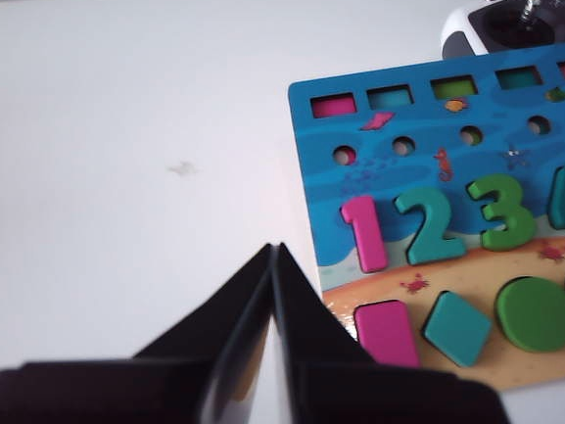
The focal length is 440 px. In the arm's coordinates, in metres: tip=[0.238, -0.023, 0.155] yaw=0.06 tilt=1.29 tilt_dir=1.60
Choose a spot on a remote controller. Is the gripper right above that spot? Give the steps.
Remote controller: pixel (525, 21)
Going straight down, the gripper lands at: (281, 393)
Gap right in the picture: about 0.161 m
Gap up in the picture: about 0.226 m
Picture right, in the arm's axes = (cos(yaw), sin(yaw)) = (cos(0.06), sin(0.06)) = (0.998, 0.060)
Picture up, in the arm's axes = (-sin(yaw), cos(yaw)) = (-0.060, 0.998)
Move = gap right * picture right + gap up * picture up = 0.161 * (0.998, 0.060) + 0.226 * (-0.060, 0.998) = (0.147, 0.235) m
New position = tip + move = (0.238, -0.023) + (0.147, 0.235) = (0.385, 0.212) m
Length of the move = sqrt(0.147^2 + 0.235^2) = 0.277 m
Lined up (within 0.02 m)? 0.277 >= 0.02, so no
